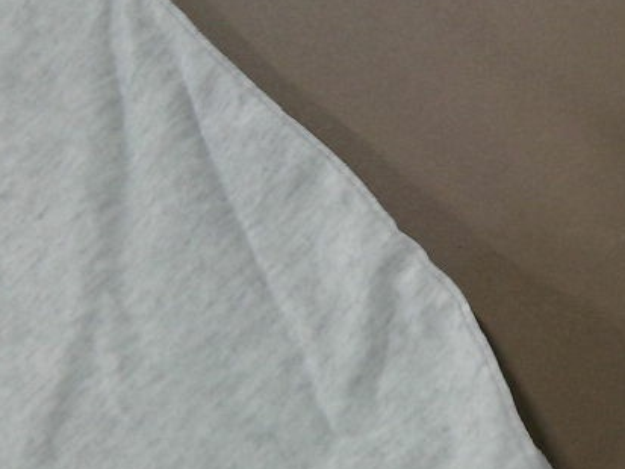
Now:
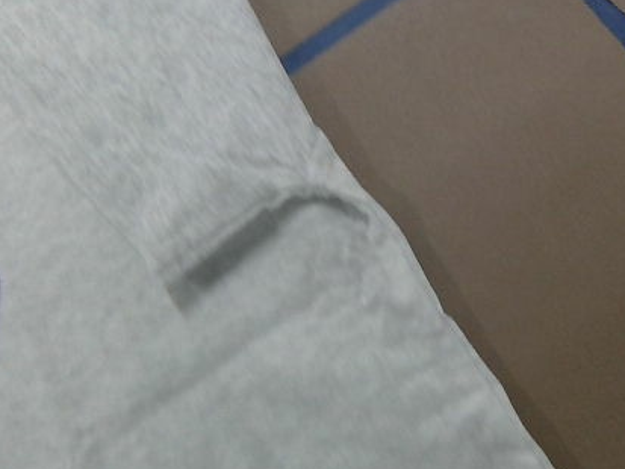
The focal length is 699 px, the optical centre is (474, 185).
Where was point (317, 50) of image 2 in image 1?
out of view
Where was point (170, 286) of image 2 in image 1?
out of view
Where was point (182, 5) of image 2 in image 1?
out of view
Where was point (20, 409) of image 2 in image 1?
out of view
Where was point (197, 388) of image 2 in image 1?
out of view
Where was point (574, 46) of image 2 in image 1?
out of view
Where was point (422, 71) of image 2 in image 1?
out of view
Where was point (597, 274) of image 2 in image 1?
out of view
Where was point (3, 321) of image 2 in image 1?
out of view
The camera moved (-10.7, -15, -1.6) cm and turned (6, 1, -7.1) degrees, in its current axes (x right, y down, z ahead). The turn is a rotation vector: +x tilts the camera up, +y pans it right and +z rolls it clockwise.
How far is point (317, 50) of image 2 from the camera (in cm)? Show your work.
In image 1: out of view, so can't triangulate
Depth ≈ 30.4 cm
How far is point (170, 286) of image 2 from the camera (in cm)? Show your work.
In image 1: out of view, so can't triangulate
Depth ≈ 28.1 cm
